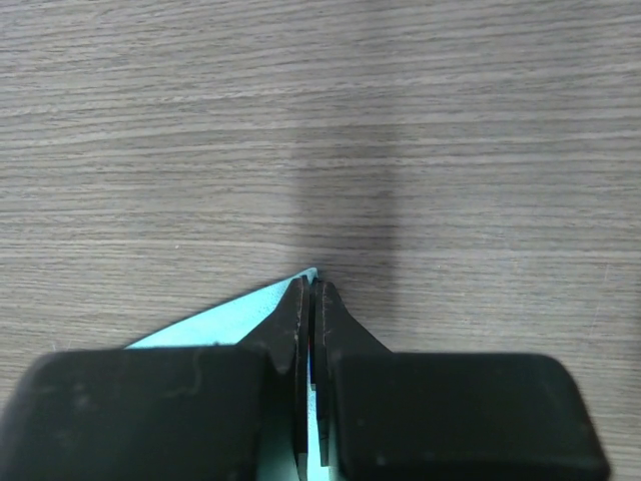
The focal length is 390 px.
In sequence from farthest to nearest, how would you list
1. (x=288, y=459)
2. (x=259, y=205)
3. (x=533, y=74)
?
(x=259, y=205)
(x=533, y=74)
(x=288, y=459)

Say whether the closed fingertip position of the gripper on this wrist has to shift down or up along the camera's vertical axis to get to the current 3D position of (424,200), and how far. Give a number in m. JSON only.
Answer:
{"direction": "up", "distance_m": 0.032}

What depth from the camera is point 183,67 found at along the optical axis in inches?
5.52

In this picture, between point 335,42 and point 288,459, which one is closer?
point 288,459

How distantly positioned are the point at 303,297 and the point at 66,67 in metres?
0.13

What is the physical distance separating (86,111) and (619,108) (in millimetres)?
186

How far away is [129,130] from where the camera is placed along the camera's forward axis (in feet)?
0.49

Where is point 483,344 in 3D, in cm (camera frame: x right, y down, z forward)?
(6.0, 3.9, 14.5)

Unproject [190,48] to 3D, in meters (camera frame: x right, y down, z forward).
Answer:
(-0.047, -0.068, 0.138)

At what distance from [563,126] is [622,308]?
66 millimetres

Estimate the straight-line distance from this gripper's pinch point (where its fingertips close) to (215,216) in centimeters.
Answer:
4.7

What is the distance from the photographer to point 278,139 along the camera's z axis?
141 millimetres

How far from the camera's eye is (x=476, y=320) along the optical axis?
143 mm

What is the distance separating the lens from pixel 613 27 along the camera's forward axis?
11.5cm

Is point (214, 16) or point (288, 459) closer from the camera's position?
point (288, 459)

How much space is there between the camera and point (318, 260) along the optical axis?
149mm

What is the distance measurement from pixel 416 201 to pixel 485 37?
0.06 meters

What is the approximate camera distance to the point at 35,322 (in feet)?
0.59

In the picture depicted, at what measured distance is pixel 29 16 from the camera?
14.6cm

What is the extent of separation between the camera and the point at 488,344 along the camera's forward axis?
145 millimetres

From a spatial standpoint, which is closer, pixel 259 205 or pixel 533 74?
pixel 533 74

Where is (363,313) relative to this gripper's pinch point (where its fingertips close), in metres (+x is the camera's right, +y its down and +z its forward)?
(0.019, 0.010, 0.001)

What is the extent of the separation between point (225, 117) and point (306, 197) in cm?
4.1

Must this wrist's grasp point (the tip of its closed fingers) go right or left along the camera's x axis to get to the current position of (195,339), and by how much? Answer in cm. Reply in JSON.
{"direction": "left", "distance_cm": 5.1}

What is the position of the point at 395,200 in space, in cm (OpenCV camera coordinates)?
(2.6, -1.4, 13.8)

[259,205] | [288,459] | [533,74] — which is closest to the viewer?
[288,459]

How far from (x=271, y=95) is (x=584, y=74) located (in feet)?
0.33
